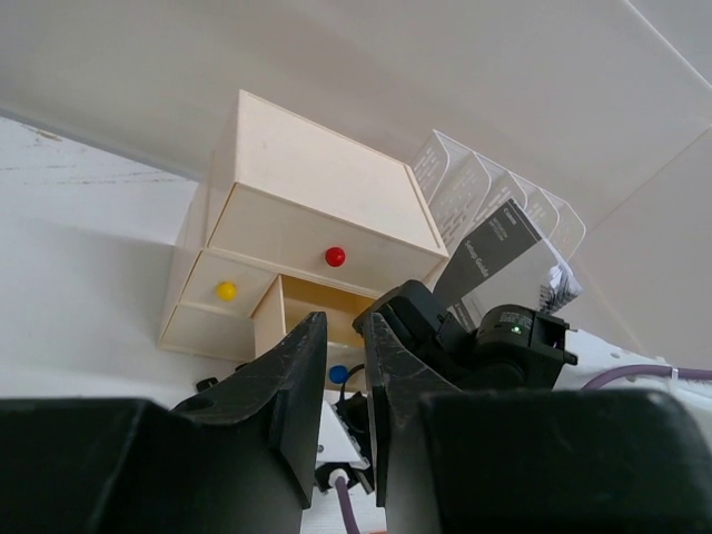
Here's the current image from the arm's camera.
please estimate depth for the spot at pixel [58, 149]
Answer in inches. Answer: 23.0
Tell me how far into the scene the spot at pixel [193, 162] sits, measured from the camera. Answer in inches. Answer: 27.5
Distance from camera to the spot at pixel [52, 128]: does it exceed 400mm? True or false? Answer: True.
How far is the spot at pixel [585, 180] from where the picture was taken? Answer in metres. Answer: 0.891
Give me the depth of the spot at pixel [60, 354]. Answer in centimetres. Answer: 41.4
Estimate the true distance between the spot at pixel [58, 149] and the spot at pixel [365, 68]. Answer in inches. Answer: 17.5
